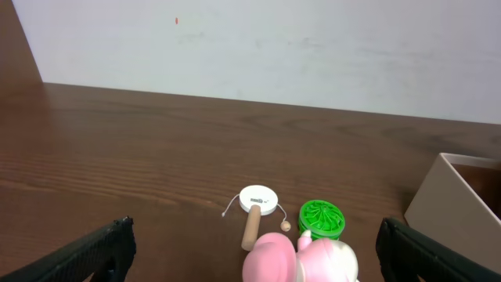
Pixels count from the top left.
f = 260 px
Input: If the gripper were to line up with the green round ridged toy near (321, 215), would it shift left or right?
Output: right
Input: gripper pushed 20 cm where it points... still short of the pink-and-white plush toy near (324, 262)? Yes or no?
Output: no
Input: If the end effector travels 20 cm straight along where it's pointed, does it stop short of the green round ridged toy near (321, 215)? Yes or no?
Output: no
Input: I need to point straight at the pink-and-white plush toy near (324, 262). How much left/right, how much up/down?
Output: 6.4 cm to the right / 12.2 cm down
